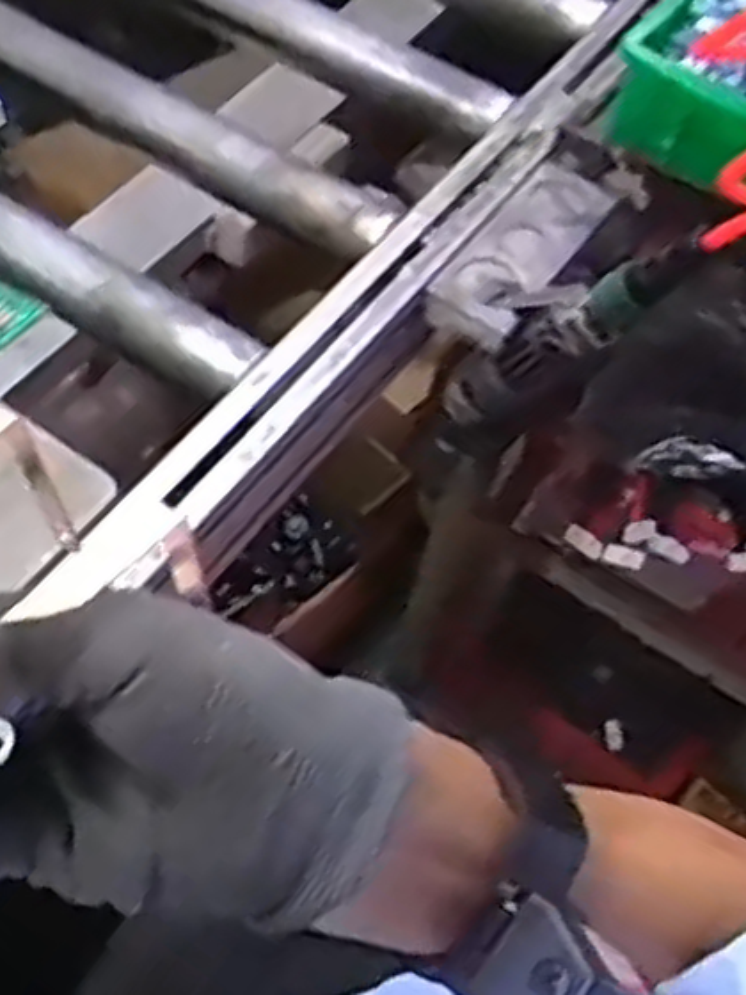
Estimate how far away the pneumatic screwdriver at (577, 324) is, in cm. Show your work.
Edges: (450, 421), (702, 237)
Actual size parallel to the image plane ≈ 18.4 cm
Size in pixels = sqrt((702 - 450)^2 + (421 - 237)^2) = 312 px
Focal length ≈ 1240 px
Depth = focal length * actual size / size in pixels = 1240 * 18.4 / 312 = 73.1 cm
